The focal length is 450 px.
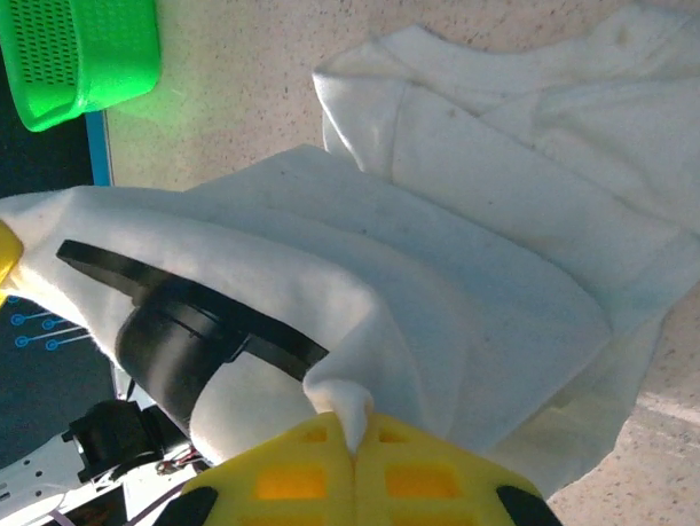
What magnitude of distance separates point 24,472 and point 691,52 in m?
0.612

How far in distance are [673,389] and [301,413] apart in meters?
0.216

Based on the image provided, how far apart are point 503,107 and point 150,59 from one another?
1.335ft

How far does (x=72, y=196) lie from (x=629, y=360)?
10.83 inches

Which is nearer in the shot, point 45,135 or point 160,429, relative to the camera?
point 160,429

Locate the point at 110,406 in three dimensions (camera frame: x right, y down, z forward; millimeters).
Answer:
(-272, 163, 502)

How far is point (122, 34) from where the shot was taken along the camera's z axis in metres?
0.458

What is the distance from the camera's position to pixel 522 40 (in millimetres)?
248

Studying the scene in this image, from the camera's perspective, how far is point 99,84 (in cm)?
45.4

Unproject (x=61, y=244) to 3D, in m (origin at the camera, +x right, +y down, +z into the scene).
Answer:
(-0.102, -0.006, 0.157)

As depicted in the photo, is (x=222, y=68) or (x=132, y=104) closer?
(x=222, y=68)

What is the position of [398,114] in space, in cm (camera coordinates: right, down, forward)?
(3.3, -10.1, 30.6)

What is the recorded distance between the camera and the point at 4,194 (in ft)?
2.133

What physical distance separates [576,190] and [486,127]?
65 mm

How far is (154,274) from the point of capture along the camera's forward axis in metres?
0.137

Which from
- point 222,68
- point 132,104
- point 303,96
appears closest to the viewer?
point 303,96

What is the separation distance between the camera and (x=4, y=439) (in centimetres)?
68.6

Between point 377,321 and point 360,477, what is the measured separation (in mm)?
47

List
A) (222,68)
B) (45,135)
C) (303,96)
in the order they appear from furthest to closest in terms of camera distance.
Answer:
(45,135)
(222,68)
(303,96)

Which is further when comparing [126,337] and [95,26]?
[95,26]

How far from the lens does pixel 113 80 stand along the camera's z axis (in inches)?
18.40

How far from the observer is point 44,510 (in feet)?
1.433

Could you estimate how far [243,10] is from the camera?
1.313ft
